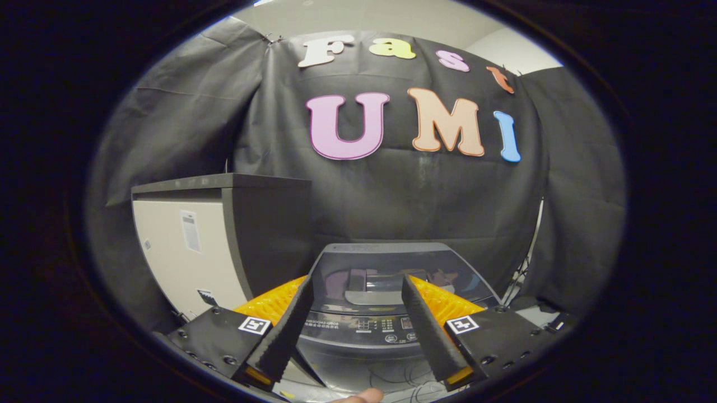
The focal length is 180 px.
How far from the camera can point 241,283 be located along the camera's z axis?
0.169 metres

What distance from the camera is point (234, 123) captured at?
515mm

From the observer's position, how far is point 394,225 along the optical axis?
66.0 cm

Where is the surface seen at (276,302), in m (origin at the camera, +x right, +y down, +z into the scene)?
(-0.054, 0.067, 0.092)

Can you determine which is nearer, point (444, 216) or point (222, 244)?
point (222, 244)

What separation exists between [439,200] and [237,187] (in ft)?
2.068

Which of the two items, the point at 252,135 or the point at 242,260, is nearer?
the point at 242,260

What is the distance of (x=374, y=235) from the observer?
2.201 feet

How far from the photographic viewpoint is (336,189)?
64.8cm

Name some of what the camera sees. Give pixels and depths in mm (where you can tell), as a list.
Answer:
- control panel (386, 325)
- top-loading washing machine (386, 263): 418 mm
- stand (526, 273)

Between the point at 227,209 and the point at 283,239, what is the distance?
0.493 feet

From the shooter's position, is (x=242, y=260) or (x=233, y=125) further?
(x=233, y=125)

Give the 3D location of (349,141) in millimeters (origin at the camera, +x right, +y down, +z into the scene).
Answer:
(-45, -272, 605)

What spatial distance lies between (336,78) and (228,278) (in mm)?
800

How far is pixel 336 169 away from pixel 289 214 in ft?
1.188

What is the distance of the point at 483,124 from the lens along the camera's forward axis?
56.9 centimetres

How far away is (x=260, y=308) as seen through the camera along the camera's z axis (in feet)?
0.266

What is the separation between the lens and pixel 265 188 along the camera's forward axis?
0.723 ft
